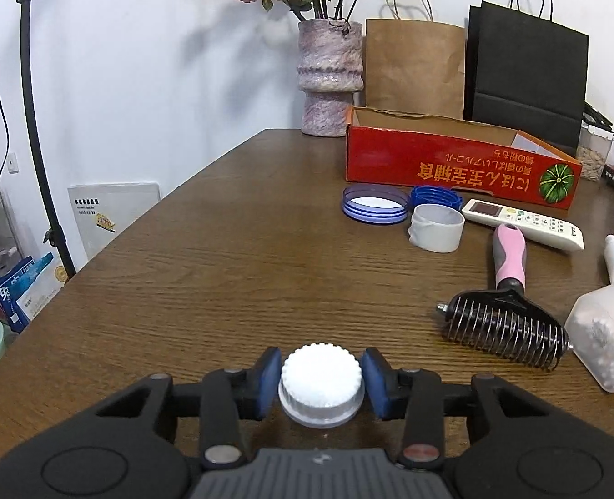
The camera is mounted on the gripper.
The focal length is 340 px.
The Euclidean distance from the surface at (263, 90) to the surface at (264, 403) measures 75.5cm.
The surface at (607, 304) and the surface at (264, 403) differ in depth, and the closer of them is the surface at (264, 403).
Of the surface at (483, 399) and the surface at (83, 145), the camera is farther from the surface at (83, 145).
Along the camera's viewing axis, the surface at (400, 277) is 23.2cm out.
The range from the camera to the surface at (421, 189) is 33.7cm.
Relative to the camera, the surface at (263, 90) sits at a depth of 72.2cm.
